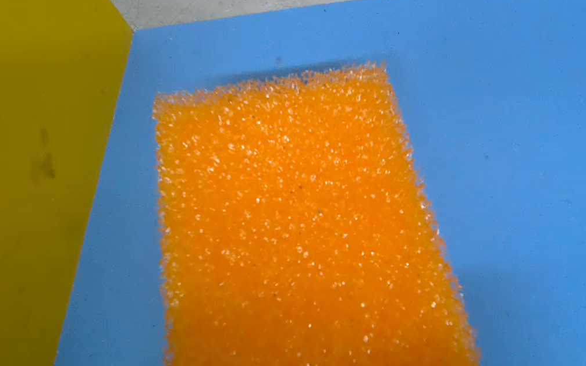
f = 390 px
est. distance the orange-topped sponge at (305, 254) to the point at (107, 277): 0.08 m
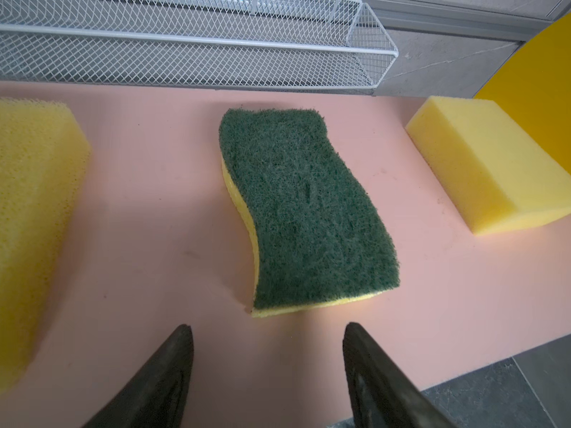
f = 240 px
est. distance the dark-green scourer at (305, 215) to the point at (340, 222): 0.02 m
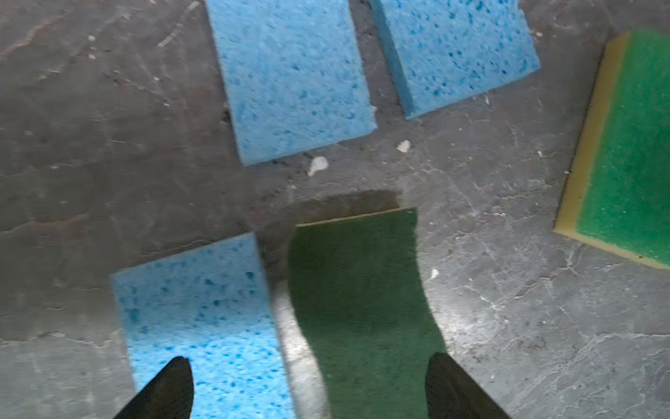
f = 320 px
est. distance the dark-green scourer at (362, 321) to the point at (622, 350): 0.17 m
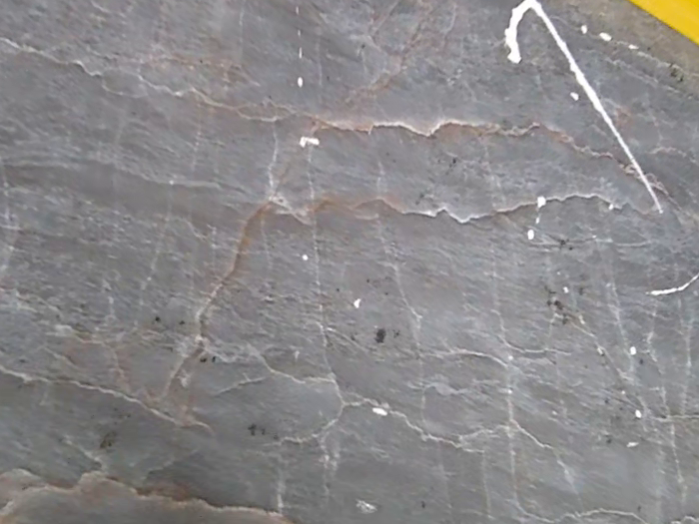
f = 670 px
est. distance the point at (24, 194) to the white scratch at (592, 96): 0.15 m
